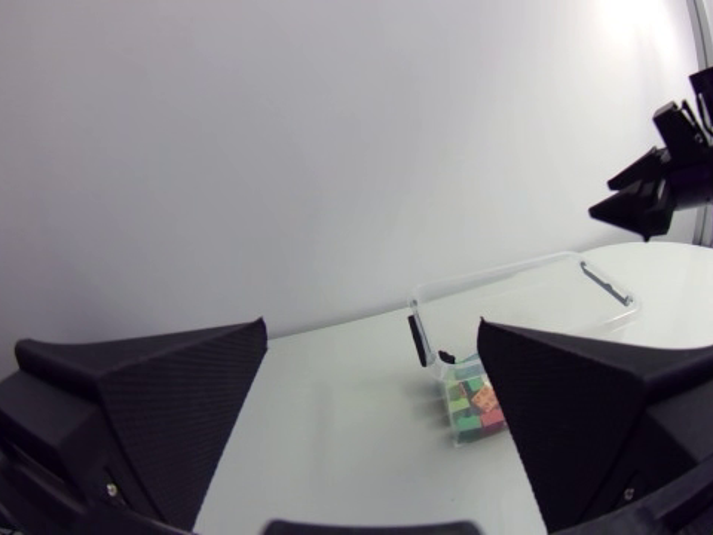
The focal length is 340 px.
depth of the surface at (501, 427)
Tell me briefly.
The surface at (501, 427) sits about 39.5 centimetres away.
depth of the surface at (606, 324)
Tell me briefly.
The surface at (606, 324) sits about 29.9 centimetres away.
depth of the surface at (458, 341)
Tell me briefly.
The surface at (458, 341) sits about 49.9 centimetres away.
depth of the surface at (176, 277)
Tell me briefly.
The surface at (176, 277) sits about 65.2 centimetres away.
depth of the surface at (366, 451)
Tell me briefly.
The surface at (366, 451) sits about 43.0 centimetres away.
